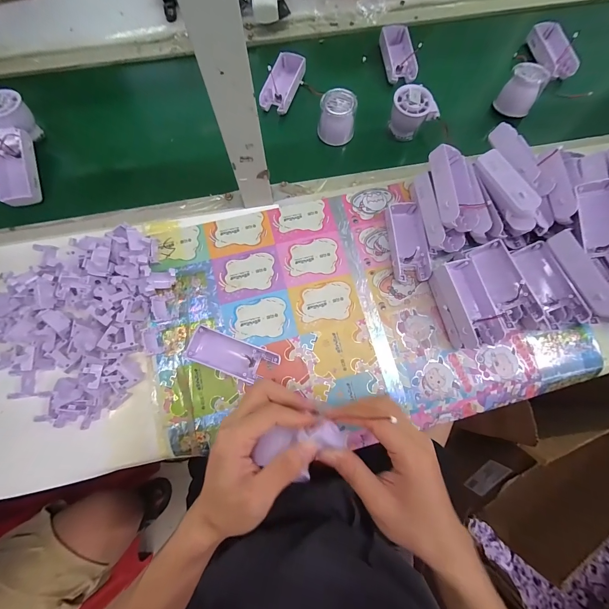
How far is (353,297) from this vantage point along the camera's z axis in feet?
1.325

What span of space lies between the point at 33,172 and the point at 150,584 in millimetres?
534

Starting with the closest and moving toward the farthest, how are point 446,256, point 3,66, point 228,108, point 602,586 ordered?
point 228,108, point 446,256, point 3,66, point 602,586

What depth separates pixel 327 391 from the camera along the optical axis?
0.376m

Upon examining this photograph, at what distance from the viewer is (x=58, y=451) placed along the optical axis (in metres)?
0.363

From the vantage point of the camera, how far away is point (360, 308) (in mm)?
401

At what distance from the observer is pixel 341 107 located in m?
0.447

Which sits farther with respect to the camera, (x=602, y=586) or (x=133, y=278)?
(x=602, y=586)

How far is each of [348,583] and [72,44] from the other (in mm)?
892

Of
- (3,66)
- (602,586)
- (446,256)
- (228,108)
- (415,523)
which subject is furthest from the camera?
(602,586)

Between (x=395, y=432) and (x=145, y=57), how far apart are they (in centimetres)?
70.1

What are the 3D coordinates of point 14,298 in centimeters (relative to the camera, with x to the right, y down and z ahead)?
(-37.0, -0.8, 37.8)

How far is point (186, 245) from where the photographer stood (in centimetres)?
40.7

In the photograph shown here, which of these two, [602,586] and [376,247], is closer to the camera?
[376,247]

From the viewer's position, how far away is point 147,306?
38.7cm

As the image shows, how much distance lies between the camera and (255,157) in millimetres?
339

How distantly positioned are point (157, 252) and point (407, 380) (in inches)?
14.51

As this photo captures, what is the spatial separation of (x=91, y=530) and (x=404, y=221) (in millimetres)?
715

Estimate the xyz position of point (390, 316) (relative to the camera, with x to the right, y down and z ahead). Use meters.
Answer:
(0.115, 0.016, 0.401)

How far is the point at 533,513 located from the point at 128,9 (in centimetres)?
120.1

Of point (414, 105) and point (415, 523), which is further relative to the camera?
point (414, 105)

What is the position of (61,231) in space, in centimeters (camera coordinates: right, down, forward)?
(-34.8, -10.5, 42.3)

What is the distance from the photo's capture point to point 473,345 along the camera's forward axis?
0.349 metres
